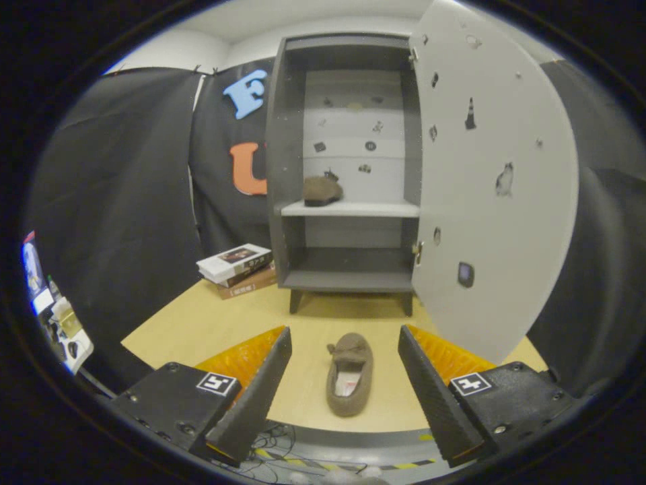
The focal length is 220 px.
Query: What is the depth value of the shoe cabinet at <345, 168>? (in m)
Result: Estimated at 0.679 m.
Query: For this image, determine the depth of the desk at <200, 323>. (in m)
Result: Its depth is about 0.539 m.
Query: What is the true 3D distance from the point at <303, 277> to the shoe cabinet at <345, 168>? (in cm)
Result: Roughly 42.1 cm in a straight line.
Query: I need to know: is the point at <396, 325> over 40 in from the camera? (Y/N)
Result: N
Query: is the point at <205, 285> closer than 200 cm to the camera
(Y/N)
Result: Y
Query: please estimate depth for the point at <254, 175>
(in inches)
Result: Close to 38.1 in.
